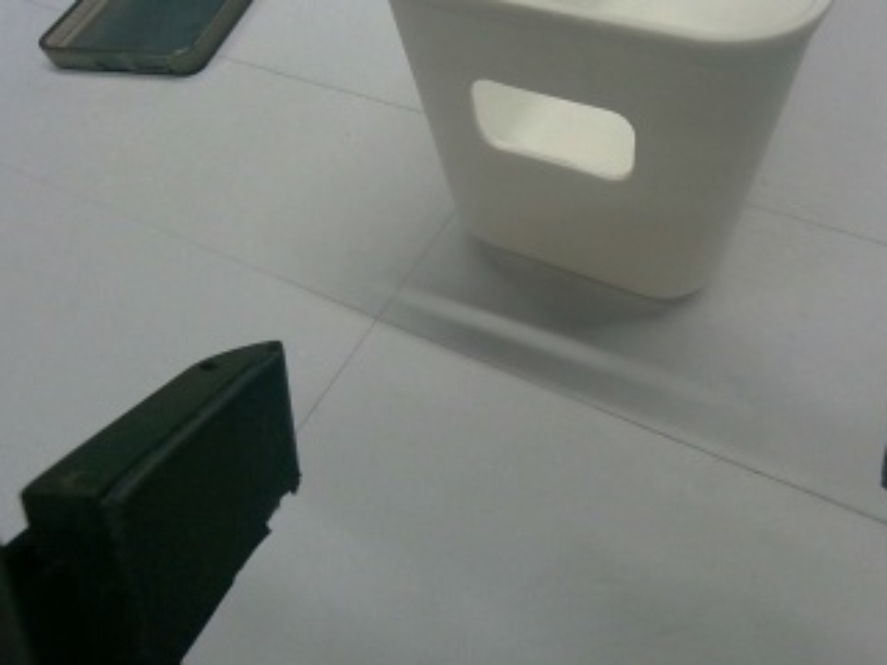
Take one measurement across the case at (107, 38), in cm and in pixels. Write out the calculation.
True size: about 8.5 cm
Opposite edges: (40, 38), (223, 38)
Size in pixels = 223 - 40 = 183 px
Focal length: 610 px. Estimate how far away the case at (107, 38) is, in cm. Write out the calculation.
Depth = focal length * true size / size in pixels = 610 * 8.5 / 183 = 28.3 cm
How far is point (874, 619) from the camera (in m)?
0.142
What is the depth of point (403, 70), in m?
0.264
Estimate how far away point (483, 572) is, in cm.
15.3
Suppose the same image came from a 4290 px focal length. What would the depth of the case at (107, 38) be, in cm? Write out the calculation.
Depth = focal length * true size / size in pixels = 4290 * 8.5 / 183 = 199.3 cm
